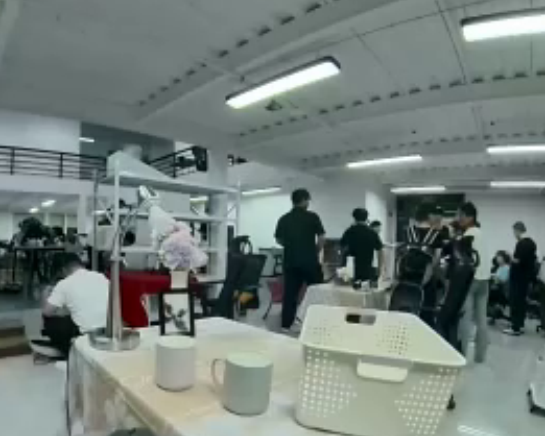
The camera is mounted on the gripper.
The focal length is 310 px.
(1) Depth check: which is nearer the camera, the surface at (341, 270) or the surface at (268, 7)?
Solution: The surface at (268, 7) is nearer.
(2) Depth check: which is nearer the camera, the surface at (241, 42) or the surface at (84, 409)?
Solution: The surface at (84, 409) is nearer.
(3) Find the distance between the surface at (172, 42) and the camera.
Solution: Maybe 2.72 metres.
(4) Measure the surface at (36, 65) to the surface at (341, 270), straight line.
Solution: It comes to 3.94 metres.
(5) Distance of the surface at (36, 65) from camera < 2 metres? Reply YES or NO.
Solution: NO.
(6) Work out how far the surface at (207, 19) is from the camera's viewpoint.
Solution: Close to 2.48 metres.
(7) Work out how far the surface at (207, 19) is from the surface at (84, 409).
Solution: Best guess: 2.85 metres.
